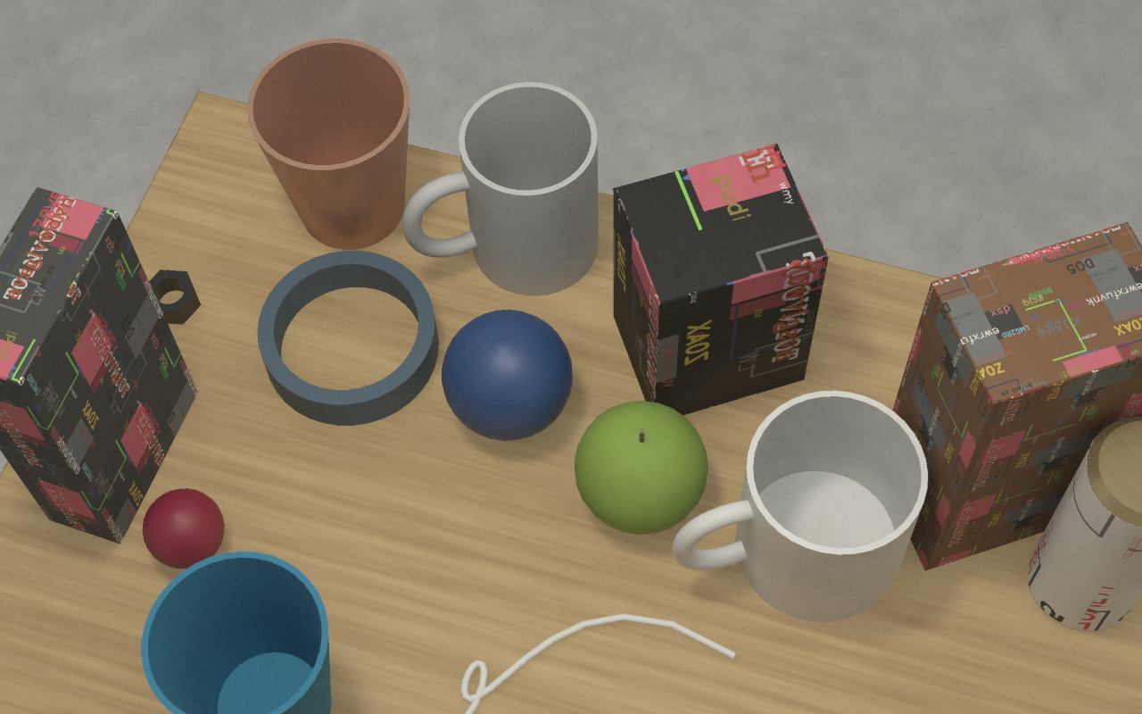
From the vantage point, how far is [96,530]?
2.911 feet

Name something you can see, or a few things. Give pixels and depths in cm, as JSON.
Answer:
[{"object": "nut", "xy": [176, 283], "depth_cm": 95.9}, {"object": "mug", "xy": [823, 498], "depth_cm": 89.3}]

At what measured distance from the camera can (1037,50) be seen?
1.933 meters

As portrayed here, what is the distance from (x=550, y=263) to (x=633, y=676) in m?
0.221

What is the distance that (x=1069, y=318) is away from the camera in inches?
28.98

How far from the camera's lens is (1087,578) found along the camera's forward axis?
80.7 centimetres

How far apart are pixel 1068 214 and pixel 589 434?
110.6 centimetres

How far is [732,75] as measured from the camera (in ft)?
6.317

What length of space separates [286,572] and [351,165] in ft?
0.715

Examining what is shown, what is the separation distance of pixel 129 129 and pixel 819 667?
4.178 feet

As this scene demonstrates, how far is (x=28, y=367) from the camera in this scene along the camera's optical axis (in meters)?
0.745

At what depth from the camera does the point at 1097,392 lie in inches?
29.33

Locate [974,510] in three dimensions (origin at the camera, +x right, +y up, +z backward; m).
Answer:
(0.188, -0.071, -0.823)

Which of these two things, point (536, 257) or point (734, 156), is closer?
point (734, 156)

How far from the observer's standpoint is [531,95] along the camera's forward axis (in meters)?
0.912

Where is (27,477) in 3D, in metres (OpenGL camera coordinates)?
(-0.262, -0.058, -0.850)

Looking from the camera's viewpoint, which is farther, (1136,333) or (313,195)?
(313,195)

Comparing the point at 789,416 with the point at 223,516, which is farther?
the point at 223,516
